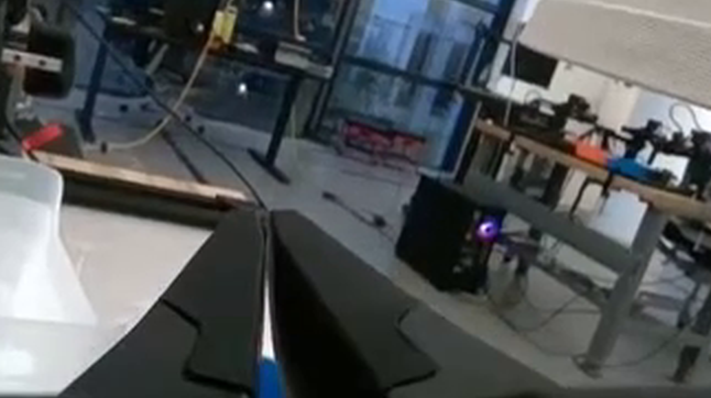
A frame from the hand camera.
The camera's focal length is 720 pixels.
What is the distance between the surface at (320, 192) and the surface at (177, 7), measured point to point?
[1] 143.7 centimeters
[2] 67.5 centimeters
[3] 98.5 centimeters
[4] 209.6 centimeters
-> 1
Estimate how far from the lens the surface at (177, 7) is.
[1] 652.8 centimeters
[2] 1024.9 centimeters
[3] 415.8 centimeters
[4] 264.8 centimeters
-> 3
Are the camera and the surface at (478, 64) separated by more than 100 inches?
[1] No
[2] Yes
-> 2
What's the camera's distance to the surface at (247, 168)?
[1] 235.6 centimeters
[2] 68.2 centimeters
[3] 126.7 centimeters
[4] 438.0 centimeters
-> 4
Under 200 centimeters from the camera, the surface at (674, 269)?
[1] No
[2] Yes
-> 1
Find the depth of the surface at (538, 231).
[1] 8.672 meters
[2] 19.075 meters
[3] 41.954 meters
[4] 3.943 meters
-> 4
